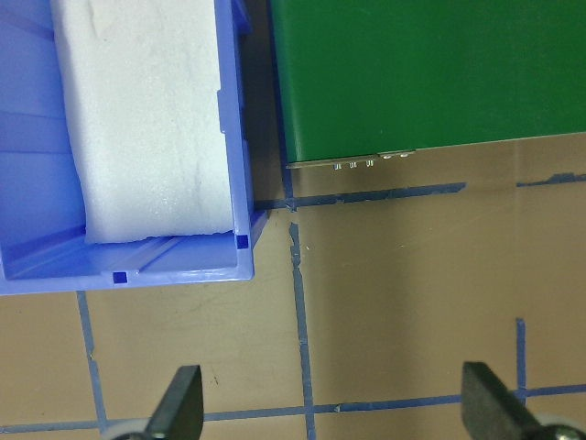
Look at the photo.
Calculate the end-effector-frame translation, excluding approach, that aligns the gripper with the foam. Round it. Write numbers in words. left six inches / up seven inches
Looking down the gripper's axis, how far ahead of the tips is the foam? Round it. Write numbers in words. ten inches
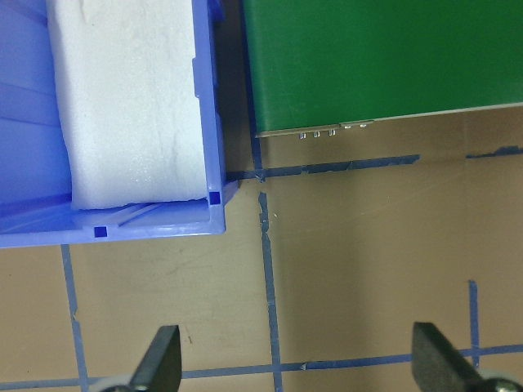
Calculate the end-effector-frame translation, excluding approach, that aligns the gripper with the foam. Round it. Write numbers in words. left six inches / up seven inches
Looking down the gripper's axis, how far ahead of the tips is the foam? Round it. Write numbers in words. ten inches
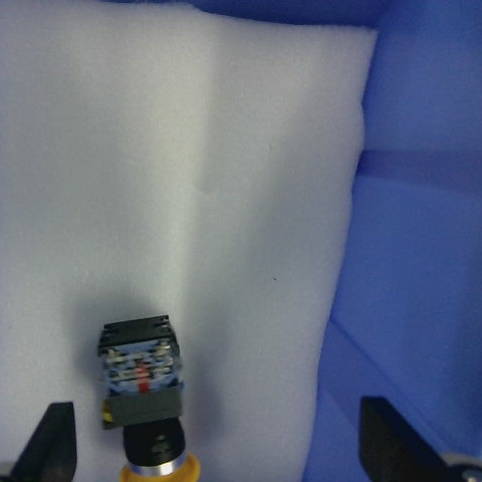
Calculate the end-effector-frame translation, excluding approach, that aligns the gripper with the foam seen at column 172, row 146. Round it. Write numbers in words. left one inch / up four inches
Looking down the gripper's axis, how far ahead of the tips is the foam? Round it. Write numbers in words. three inches
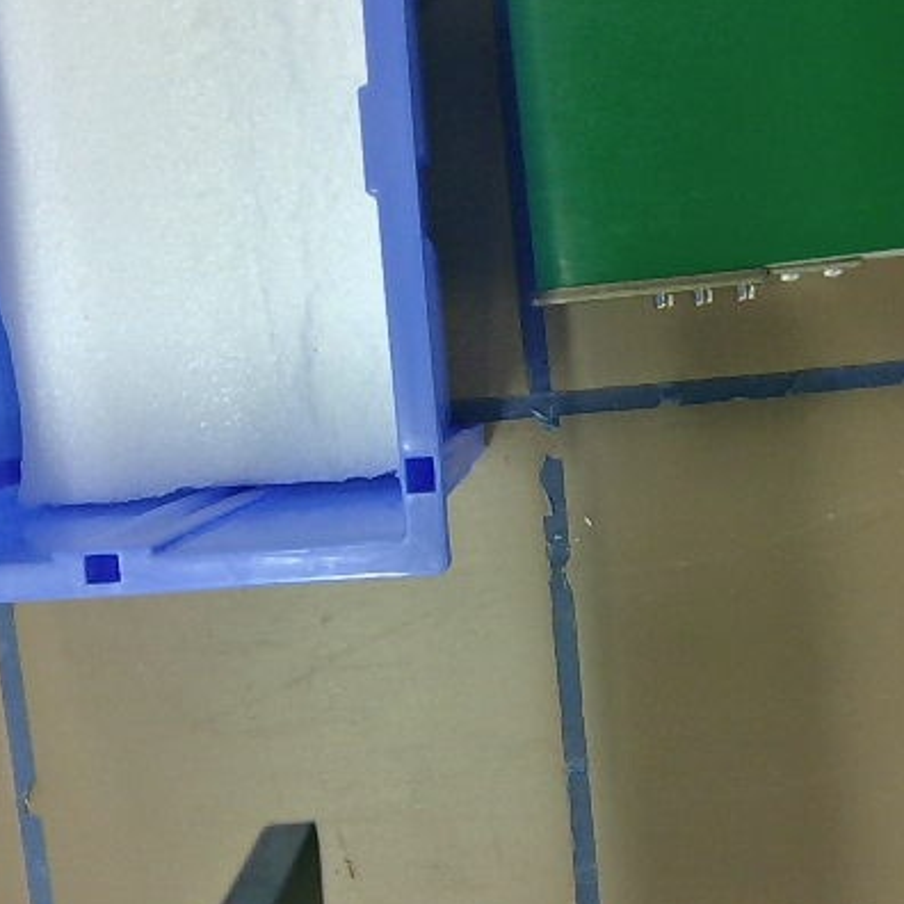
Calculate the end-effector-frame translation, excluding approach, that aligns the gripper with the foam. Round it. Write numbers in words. left six inches / up seven inches
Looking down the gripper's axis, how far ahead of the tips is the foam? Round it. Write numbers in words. ten inches
